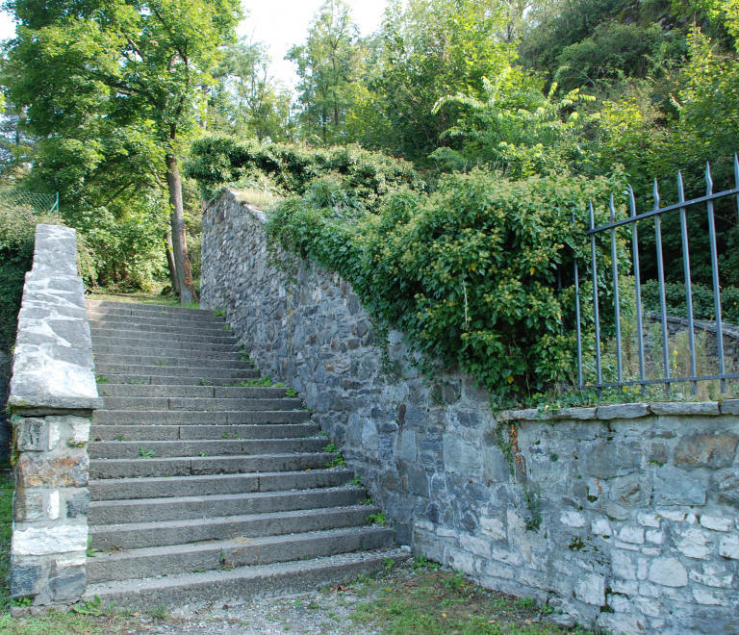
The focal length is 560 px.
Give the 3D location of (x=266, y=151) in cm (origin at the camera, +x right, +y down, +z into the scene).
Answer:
(-210, -337, 1130)

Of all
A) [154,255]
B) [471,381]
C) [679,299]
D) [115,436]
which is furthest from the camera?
[154,255]

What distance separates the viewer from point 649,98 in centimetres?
1191

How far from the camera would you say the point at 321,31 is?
872 inches

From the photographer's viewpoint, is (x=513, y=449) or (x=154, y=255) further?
(x=154, y=255)

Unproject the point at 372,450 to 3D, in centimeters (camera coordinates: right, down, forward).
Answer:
(3, 126, 528)

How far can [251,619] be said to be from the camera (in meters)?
3.54

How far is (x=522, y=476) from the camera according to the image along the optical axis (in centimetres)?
363

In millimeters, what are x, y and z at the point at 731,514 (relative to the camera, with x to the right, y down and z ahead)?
(1699, 923, 2609)

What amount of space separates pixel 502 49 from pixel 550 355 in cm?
1214

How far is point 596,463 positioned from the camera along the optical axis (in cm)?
318

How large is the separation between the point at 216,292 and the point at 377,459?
6.52 metres

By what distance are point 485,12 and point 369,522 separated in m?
14.3

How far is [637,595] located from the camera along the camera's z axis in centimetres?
291

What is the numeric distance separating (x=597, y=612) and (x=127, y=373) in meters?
5.50

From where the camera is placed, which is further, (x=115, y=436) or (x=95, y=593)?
(x=115, y=436)

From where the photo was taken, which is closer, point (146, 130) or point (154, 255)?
point (146, 130)

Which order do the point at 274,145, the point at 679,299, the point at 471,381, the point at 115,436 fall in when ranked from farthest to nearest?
the point at 274,145 > the point at 679,299 > the point at 115,436 > the point at 471,381

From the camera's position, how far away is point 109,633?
314cm

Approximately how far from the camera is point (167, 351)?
7.57 meters

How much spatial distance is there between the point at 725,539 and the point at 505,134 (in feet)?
30.7

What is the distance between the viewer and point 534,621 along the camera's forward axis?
331 centimetres

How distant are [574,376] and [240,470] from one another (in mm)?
3196
